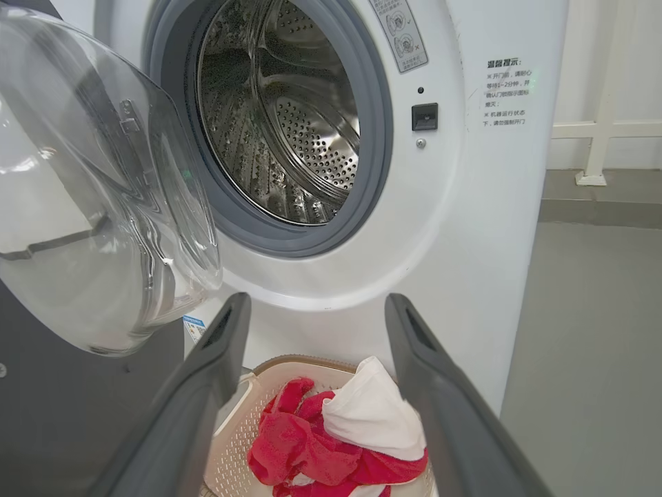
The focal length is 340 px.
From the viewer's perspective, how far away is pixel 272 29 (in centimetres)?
72.8

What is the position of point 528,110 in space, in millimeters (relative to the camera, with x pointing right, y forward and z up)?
(150, 274, 105)

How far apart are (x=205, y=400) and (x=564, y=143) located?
1.39 metres

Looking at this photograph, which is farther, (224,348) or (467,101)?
(467,101)

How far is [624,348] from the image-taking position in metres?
0.65

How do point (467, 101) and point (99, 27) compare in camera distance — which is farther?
point (99, 27)

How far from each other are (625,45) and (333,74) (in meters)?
0.83

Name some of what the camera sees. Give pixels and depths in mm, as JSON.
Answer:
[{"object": "drum", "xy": [286, 124], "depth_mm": 836}, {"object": "white garment", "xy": [372, 415], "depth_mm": 432}]

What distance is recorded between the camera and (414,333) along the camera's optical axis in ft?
0.29

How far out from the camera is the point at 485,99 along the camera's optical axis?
0.28m

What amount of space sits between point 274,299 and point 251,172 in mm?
363

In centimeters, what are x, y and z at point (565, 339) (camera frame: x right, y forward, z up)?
(46.7, 68.5, -18.3)

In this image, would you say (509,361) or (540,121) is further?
(509,361)

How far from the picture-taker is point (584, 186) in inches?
42.71

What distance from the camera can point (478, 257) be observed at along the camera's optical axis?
1.140ft

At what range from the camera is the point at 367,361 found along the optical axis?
48.0 cm

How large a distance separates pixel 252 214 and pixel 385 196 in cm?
26.8

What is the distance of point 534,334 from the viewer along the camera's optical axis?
707mm
